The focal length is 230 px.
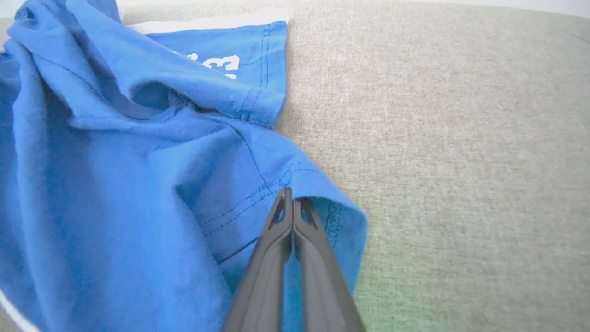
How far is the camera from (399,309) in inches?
3.79

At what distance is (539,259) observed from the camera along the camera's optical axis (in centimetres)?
10.1

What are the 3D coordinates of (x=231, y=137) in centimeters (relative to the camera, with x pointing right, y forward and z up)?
(-3.3, 12.3, 1.5)

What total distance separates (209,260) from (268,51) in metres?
0.157

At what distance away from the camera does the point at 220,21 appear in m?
0.220

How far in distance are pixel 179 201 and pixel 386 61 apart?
17.6 cm

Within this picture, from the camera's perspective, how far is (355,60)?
0.179 meters

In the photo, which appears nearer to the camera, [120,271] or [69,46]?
[120,271]

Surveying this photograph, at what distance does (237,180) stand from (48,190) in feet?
0.322

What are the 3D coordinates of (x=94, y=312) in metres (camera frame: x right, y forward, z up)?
(-0.084, 0.092, -0.062)

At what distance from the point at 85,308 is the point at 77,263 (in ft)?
0.070

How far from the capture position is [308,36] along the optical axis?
203 mm

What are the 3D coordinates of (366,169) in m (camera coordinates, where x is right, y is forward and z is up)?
(0.041, 0.127, -0.002)

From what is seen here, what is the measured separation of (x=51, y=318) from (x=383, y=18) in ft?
1.024

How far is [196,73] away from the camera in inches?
5.03

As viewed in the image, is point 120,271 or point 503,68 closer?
point 120,271

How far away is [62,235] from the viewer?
10.5cm

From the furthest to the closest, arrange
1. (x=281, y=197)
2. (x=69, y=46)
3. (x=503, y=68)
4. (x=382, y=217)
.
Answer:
(x=503, y=68), (x=69, y=46), (x=382, y=217), (x=281, y=197)

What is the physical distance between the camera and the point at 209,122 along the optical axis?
127 millimetres

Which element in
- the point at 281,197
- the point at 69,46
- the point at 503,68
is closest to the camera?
the point at 281,197

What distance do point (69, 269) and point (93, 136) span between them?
0.075 m

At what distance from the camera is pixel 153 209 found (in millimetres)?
110

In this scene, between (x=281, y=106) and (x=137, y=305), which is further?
(x=281, y=106)
